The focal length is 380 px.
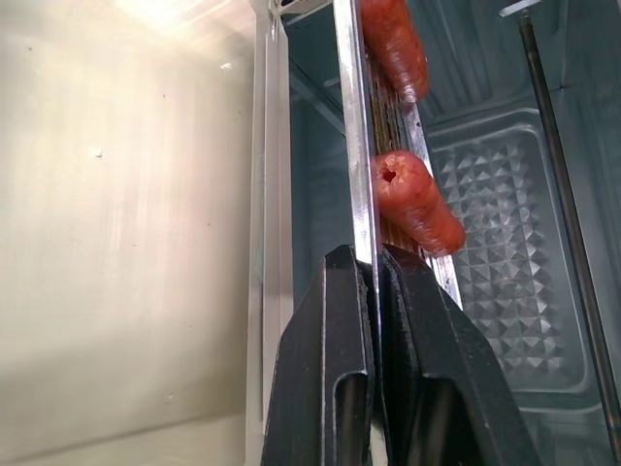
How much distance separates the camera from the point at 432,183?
109 mm

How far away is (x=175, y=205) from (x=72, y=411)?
9.9 centimetres

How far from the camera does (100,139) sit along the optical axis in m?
0.17

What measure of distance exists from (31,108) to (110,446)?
0.430 ft

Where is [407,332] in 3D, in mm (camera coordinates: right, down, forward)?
(17, 17, 63)

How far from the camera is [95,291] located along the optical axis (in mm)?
150

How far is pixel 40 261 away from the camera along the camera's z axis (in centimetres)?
13.5

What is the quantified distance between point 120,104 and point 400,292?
0.552ft

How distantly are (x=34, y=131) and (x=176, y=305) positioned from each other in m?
0.09

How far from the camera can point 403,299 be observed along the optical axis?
0.226 feet

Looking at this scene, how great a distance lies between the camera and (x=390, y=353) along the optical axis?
0.07m

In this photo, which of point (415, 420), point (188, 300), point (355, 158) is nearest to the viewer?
point (415, 420)

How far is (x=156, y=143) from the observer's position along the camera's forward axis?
193 mm

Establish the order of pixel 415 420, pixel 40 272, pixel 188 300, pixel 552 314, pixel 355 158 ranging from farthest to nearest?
pixel 552 314
pixel 188 300
pixel 40 272
pixel 355 158
pixel 415 420

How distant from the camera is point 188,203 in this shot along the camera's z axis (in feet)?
0.66

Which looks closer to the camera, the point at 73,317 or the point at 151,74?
the point at 73,317

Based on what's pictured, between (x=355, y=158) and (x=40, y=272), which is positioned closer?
(x=355, y=158)

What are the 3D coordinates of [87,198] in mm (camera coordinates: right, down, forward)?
(-89, -14, 155)

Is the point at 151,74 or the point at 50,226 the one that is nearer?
the point at 50,226

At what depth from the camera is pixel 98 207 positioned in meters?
0.16

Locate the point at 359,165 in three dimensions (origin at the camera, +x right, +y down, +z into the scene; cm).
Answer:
(1.3, -1.6, 9.2)

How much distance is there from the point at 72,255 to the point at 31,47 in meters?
0.08

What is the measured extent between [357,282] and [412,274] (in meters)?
0.01
